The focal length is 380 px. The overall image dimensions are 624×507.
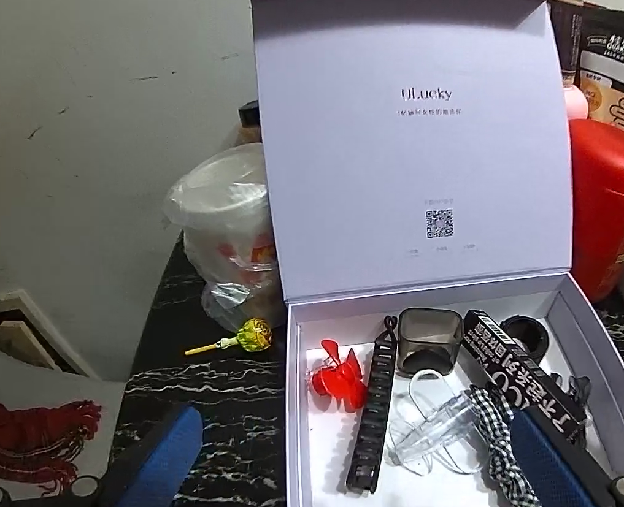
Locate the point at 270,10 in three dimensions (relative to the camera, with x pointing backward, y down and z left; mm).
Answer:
(-228, -174, 34)

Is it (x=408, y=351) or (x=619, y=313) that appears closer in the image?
(x=408, y=351)

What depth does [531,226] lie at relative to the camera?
243mm

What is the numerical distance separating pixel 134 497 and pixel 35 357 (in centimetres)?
86.8

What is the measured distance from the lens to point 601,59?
25.7 centimetres

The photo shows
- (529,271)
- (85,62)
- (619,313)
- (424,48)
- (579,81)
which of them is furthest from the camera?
(85,62)

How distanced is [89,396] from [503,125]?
30.93 inches

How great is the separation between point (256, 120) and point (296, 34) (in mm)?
153

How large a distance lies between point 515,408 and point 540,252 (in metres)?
0.119

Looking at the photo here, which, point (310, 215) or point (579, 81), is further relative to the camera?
point (579, 81)

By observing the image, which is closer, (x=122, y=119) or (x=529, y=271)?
(x=529, y=271)

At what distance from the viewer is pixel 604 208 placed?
222mm

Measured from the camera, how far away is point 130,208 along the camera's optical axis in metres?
0.500

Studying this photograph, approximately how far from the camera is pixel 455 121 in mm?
233

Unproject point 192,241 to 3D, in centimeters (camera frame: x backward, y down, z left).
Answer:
(-27.2, -1.0, 8.9)

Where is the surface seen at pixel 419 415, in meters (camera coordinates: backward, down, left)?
(-0.239, 0.114, -0.074)

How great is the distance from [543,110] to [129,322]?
716 mm

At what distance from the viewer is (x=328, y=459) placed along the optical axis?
226 millimetres

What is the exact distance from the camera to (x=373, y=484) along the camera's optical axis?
0.189m

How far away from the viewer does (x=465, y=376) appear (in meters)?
0.256

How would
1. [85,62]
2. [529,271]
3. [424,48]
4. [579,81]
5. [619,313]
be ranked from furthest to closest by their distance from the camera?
1. [85,62]
2. [579,81]
3. [619,313]
4. [529,271]
5. [424,48]

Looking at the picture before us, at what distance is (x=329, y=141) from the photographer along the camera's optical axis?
24.3 cm

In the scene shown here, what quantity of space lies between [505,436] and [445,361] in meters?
0.068
